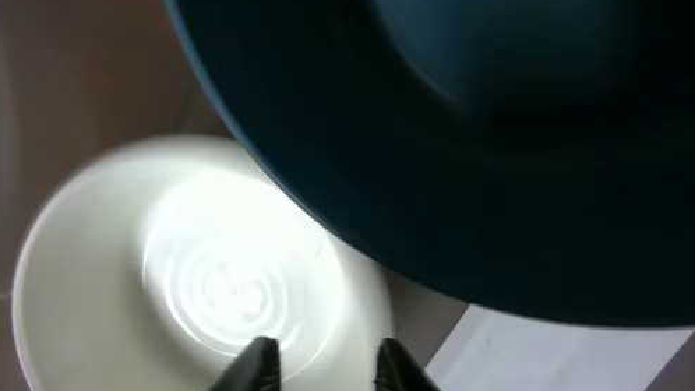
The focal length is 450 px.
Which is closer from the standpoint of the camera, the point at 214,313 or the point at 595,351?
the point at 595,351

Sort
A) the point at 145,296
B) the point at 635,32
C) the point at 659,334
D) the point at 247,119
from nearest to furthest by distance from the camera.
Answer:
1. the point at 247,119
2. the point at 635,32
3. the point at 659,334
4. the point at 145,296

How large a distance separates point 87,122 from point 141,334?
0.318ft

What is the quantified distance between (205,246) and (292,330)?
5.3 centimetres

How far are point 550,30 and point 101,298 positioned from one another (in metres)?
0.202

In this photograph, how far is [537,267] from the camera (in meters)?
0.096

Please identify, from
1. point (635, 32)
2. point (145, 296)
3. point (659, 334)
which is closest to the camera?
point (635, 32)

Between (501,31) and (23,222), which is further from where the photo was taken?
(23,222)

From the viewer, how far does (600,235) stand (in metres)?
0.106

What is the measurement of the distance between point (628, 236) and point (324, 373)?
13.1cm

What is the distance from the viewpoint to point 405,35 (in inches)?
5.98

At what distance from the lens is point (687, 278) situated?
90 millimetres

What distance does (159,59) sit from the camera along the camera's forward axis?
0.184 meters

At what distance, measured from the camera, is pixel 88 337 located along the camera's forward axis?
18.3 cm

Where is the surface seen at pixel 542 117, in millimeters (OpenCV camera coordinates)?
(62, -25, 150)

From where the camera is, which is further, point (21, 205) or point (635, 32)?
point (21, 205)

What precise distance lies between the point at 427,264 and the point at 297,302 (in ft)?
0.376

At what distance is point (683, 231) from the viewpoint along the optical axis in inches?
4.00

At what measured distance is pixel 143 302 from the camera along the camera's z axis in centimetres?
20.0

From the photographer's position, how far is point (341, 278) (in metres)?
0.188

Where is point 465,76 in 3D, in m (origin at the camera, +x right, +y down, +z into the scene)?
(0.038, -0.039, 0.152)

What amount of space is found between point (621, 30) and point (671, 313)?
98 millimetres

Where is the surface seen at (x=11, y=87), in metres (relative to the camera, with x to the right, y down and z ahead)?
(-0.150, -0.049, 0.195)
